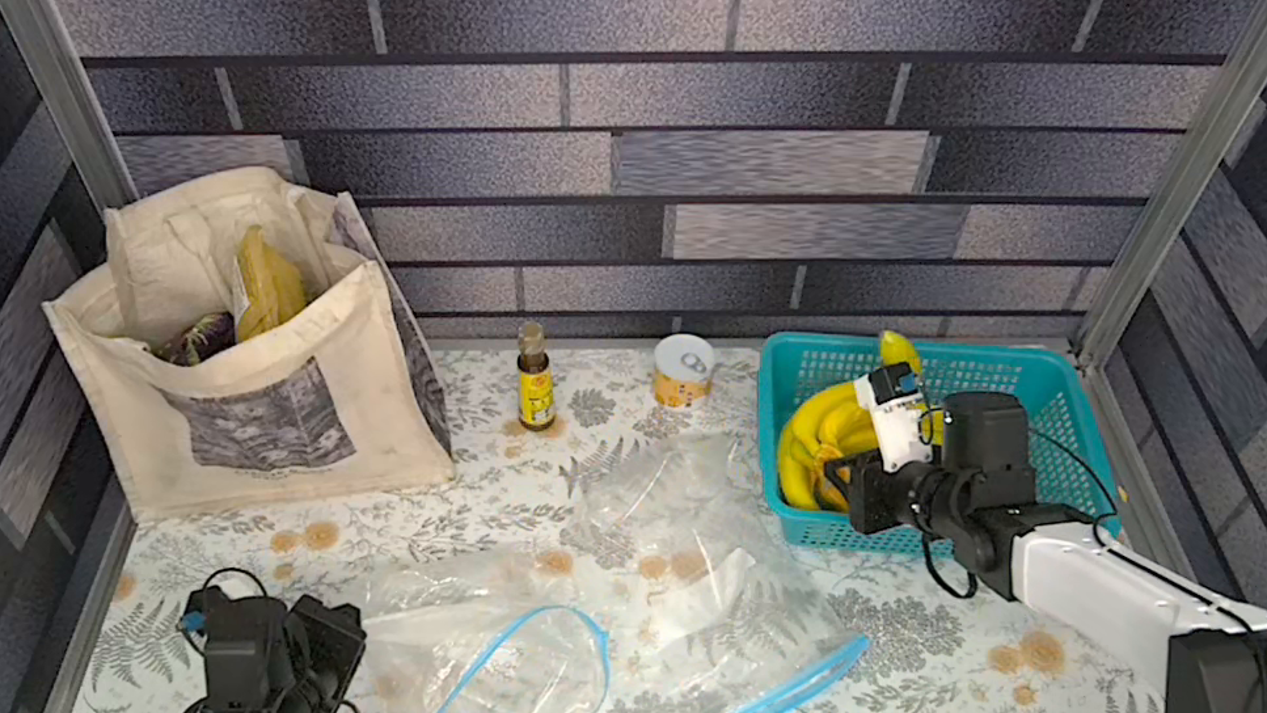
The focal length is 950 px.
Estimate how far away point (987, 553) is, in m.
0.701
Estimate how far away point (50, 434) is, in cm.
97.6
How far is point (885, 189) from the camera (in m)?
1.105
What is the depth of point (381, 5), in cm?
93.0
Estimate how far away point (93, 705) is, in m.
0.924
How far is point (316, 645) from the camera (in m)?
0.776
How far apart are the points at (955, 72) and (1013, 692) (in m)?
0.635
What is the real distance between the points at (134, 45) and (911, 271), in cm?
91.7
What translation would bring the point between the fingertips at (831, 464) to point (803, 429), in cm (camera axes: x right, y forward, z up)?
-2.0, 3.3, 3.5
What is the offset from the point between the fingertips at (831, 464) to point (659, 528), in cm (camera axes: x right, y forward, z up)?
-16.4, 10.0, -7.4
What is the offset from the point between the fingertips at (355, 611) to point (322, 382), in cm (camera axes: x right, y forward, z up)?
-4.1, 3.6, 21.4
